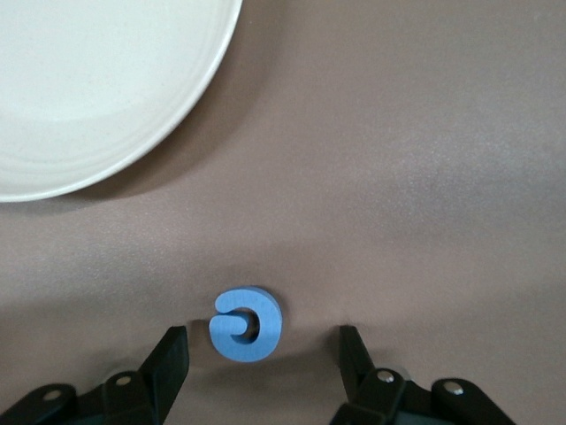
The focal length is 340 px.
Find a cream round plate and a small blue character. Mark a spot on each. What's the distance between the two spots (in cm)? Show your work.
Cream round plate: at (101, 75), depth ≈ 16.1 cm
Small blue character: at (228, 327), depth ≈ 14.7 cm
Gap across the image ≈ 13.0 cm
Depth gap = 16.1 - 14.7 = 1.4 cm
Distance = √(gap across the image² + depth gap²) = √(13.0² + 1.4²) = 13.1 cm
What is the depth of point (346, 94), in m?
0.152
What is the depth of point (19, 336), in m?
0.163
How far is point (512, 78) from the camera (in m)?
0.146
